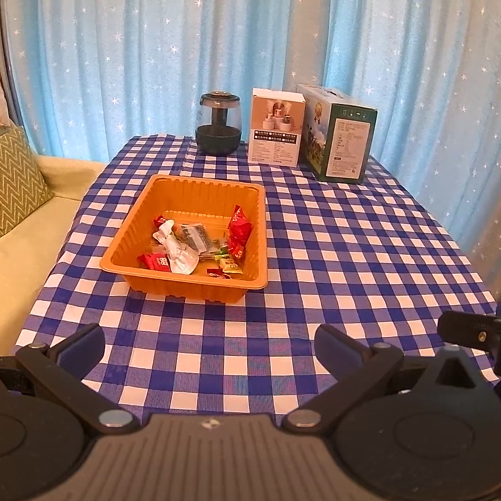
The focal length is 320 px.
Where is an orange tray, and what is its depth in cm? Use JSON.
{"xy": [208, 202], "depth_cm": 60.0}
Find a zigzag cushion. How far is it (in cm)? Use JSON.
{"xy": [2, 180], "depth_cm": 105.4}
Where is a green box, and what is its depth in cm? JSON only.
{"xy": [339, 124], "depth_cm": 65.8}
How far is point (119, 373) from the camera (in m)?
0.346
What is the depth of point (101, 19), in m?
0.918
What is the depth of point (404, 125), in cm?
90.5
